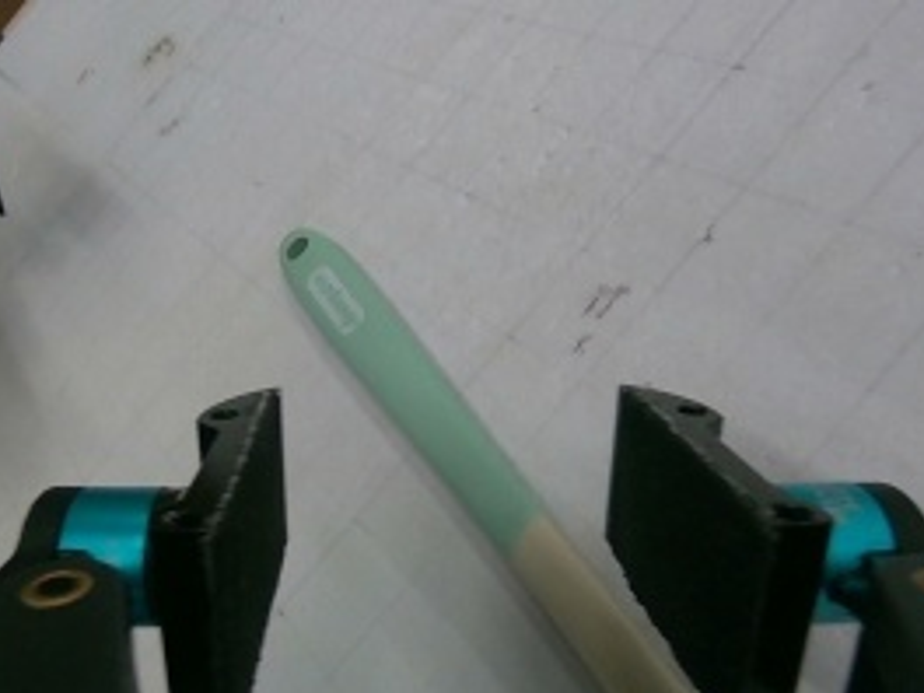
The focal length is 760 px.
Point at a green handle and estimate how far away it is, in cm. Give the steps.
Pixel: (351, 313)
Edges: (381, 408), (436, 365)
Size in pixels = √((436 - 381)² + (408 - 365)²) = 70 px
Actual size ≈ 1.5 cm
Distance = focal length × actual size / size in pixels = 760 × 1.5 / 70 = 16.3 cm
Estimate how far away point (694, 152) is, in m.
0.147
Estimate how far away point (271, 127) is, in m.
0.234
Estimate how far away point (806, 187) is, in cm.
13.2
